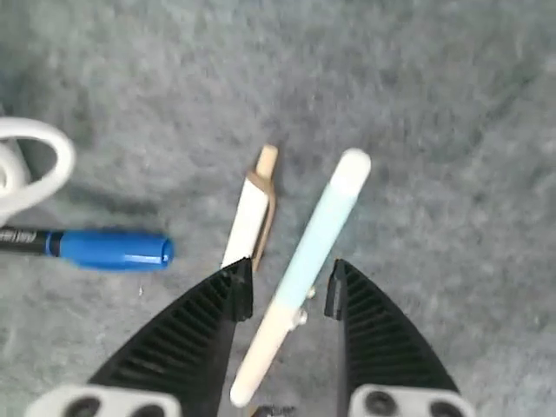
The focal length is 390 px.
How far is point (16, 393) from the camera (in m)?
0.21
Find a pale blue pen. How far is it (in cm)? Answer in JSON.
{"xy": [342, 190], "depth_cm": 14.0}
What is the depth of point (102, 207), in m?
0.16
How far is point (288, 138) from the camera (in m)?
0.14
